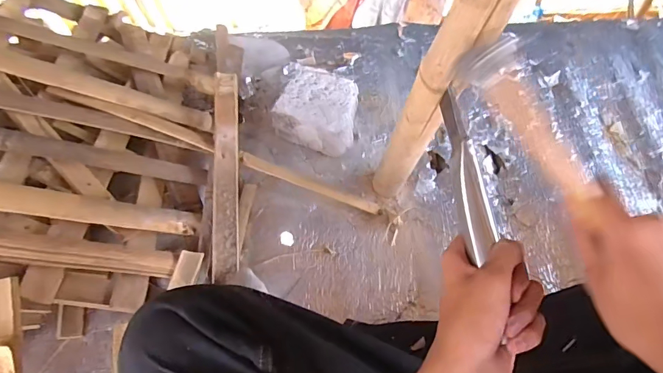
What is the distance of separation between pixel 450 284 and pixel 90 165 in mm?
508

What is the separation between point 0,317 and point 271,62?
0.58m

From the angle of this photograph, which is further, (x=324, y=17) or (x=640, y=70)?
(x=324, y=17)

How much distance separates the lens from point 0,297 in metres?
0.50

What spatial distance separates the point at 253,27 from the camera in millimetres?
1676

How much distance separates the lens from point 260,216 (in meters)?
0.67

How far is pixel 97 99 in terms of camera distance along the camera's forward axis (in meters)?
0.63

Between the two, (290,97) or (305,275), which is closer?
(305,275)

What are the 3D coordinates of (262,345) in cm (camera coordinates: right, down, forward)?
(-6.3, 14.6, 39.9)

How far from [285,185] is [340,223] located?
11.2cm

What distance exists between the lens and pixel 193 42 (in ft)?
2.67

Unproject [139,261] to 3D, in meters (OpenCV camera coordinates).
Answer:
(-0.250, 0.098, 0.572)

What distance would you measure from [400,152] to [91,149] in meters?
0.43

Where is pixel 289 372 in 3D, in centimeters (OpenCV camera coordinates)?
(-3.8, 17.0, 39.5)

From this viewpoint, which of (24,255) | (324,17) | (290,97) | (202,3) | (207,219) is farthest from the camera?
(202,3)

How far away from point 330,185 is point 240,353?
351 millimetres

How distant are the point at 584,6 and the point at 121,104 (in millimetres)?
1632

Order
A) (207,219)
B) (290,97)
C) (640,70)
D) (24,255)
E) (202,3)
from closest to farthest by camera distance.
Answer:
(24,255) < (207,219) < (290,97) < (640,70) < (202,3)

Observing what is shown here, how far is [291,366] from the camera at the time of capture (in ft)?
1.31

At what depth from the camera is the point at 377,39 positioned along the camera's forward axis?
34.30 inches

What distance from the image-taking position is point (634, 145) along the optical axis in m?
0.71

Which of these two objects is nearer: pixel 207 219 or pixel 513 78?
pixel 207 219

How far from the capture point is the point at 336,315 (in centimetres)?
59.6
